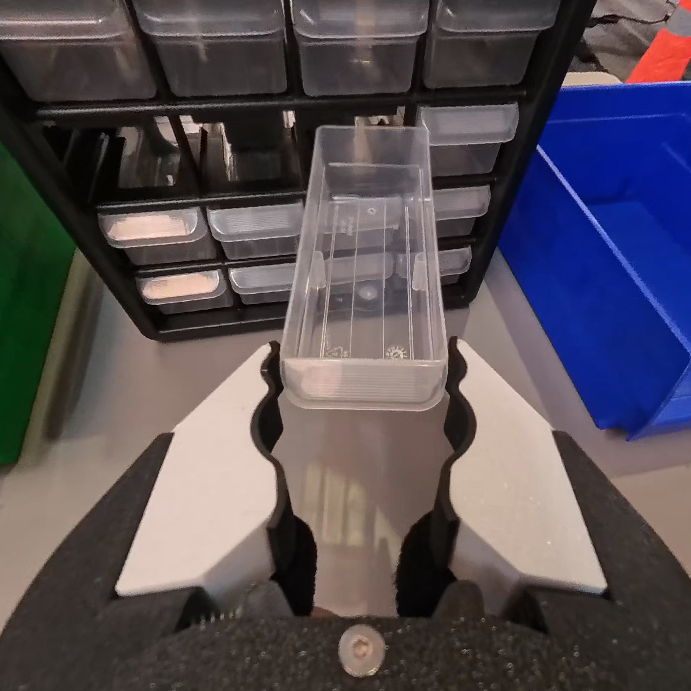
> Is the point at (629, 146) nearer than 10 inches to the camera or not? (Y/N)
N
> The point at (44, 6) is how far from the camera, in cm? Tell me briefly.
Measured from the camera, the point at (44, 6) is 16.0 centimeters away.
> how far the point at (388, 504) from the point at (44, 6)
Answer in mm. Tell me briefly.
A string stretched from the point at (388, 504) to the point at (44, 6) would measure 272 millimeters.
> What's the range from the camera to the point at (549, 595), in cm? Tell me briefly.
The point at (549, 595) appears at a camera distance of 5.4 centimeters.
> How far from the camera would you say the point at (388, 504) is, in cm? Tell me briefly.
The point at (388, 504) lies at roughly 23.4 centimeters from the camera.
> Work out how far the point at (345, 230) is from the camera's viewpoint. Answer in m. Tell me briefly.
The distance from the camera to the point at (345, 230) is 0.196 meters.
